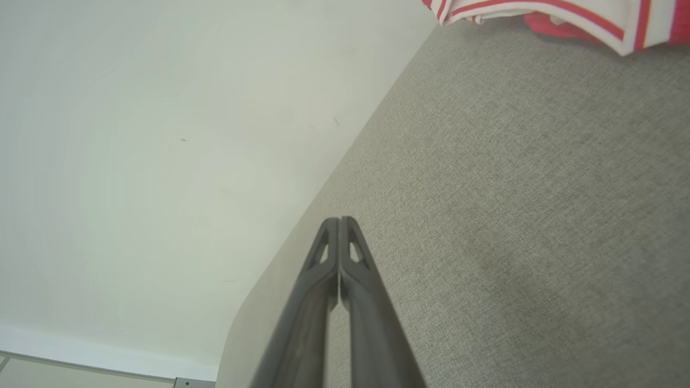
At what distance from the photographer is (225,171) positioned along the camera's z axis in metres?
0.609

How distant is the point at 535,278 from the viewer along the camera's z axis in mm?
145

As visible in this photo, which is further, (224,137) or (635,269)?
(224,137)

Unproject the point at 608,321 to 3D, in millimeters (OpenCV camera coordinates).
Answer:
(114, 55, 114)

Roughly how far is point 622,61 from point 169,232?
2.561ft

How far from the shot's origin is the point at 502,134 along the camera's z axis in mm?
208

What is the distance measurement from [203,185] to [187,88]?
19.4cm

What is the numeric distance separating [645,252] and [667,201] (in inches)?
0.94

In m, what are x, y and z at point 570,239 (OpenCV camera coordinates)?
(0.114, 0.023, 0.140)

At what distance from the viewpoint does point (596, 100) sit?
0.159 meters

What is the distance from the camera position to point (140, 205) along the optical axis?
63.0 centimetres

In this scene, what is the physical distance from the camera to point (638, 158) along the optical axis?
0.426ft

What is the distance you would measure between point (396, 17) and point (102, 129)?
56.4cm

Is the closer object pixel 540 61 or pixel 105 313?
pixel 540 61

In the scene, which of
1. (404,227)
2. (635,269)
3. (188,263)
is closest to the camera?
(635,269)

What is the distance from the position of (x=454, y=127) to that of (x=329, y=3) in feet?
1.139

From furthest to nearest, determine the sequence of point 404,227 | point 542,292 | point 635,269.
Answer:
1. point 404,227
2. point 542,292
3. point 635,269

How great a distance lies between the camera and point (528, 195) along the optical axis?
0.169 meters

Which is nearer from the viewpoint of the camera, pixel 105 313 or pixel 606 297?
pixel 606 297

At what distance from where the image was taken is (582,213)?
140 millimetres

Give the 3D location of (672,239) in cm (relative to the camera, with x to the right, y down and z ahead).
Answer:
(13.3, 1.8, 10.8)

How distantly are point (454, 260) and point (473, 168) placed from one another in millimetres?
72

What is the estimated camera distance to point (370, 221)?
319mm
